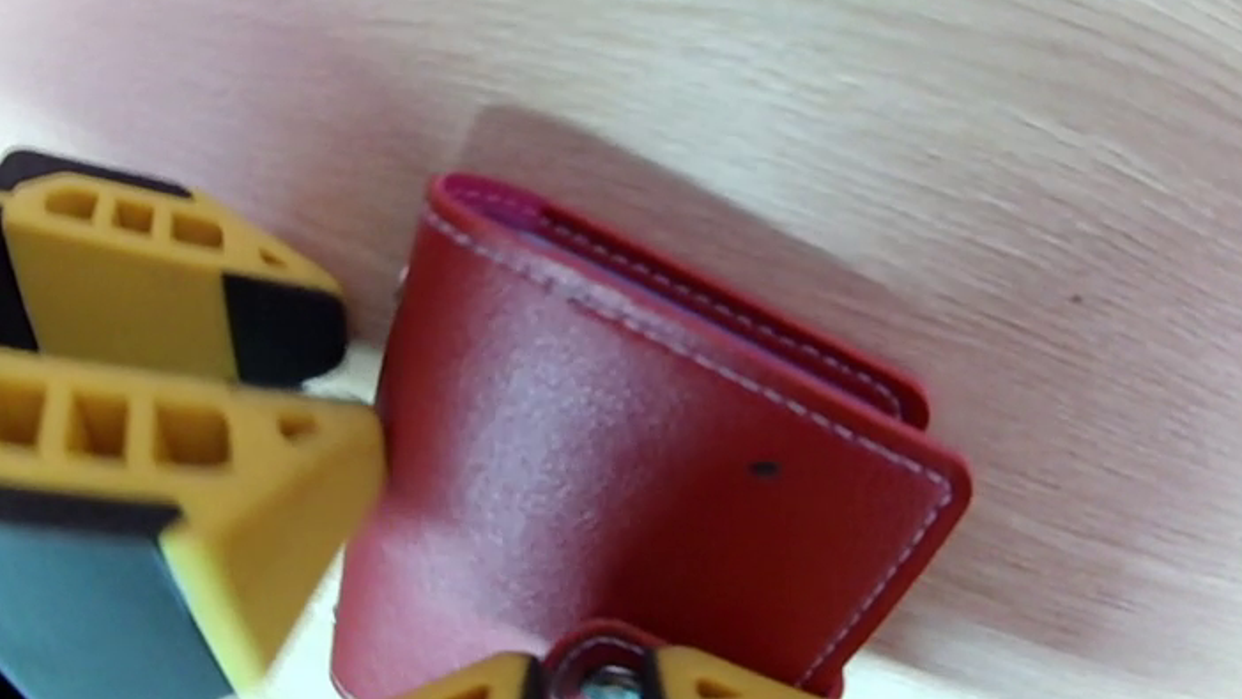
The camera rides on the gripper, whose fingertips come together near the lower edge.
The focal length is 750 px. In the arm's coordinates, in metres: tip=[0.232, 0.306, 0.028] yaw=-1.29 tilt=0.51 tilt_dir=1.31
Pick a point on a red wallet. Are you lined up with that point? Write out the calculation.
Red wallet: at (630, 446)
Spot straight below the gripper: (607, 670)
Gap right in the image ≈ 0.001 m
Gap up in the image ≈ 0.033 m
Image right, in the arm's axes = (cos(yaw), sin(yaw)) = (cos(-1.29), sin(-1.29)) = (0.277, -0.961)
Image up, in the arm's axes = (-sin(yaw), cos(yaw)) = (0.961, 0.277)
Move = gap right · image right + gap up · image up = 0.001 · (0.277, -0.961) + 0.033 · (0.961, 0.277) = (0.032, 0.008) m
Goal = tip + move = (0.232, 0.306) + (0.032, 0.008) = (0.264, 0.314) m
Distance to move = √(0.032² + 0.008²) = 0.033 m
Lined up (within 0.02 m)? 0.033 ≥ 0.02, so no
